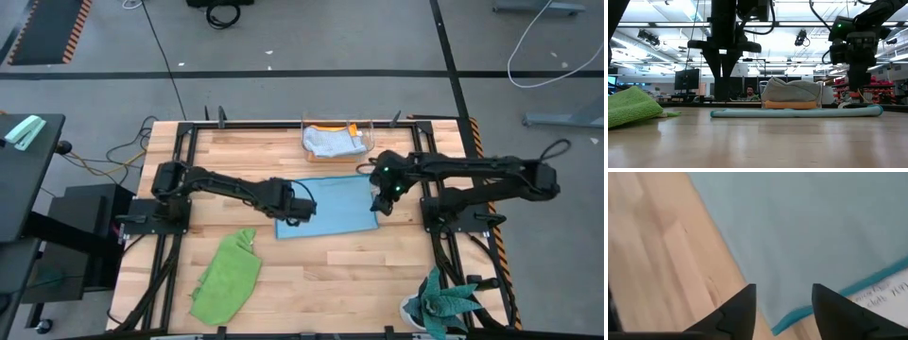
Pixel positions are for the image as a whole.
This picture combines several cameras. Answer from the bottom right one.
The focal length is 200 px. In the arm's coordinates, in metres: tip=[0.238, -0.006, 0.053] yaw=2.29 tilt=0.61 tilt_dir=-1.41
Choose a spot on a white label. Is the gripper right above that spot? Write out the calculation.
White label: at (896, 295)
Spot straight below the gripper: (820, 275)
Offset right in the picture ≈ 0.055 m
Offset up in the picture ≈ -0.011 m
Picture right, in the arm's axes = (cos(yaw), sin(yaw)) = (cos(2.29), sin(2.29)) = (-0.659, 0.752)
Picture up, in the arm's axes = (-sin(yaw), cos(yaw)) = (-0.752, -0.659)
Move = offset right × picture right + offset up × picture up = 0.055 × (-0.659, 0.752) + (-0.011) × (-0.752, -0.659) = (-0.028, 0.049) m
Goal = tip + move = (0.238, -0.006) + (-0.028, 0.049) = (0.210, 0.043) m
Distance to move = √((-0.028)² + 0.049²) = 0.056 m
Lined up (within 0.02 m)? 0.056 ≥ 0.02, so no
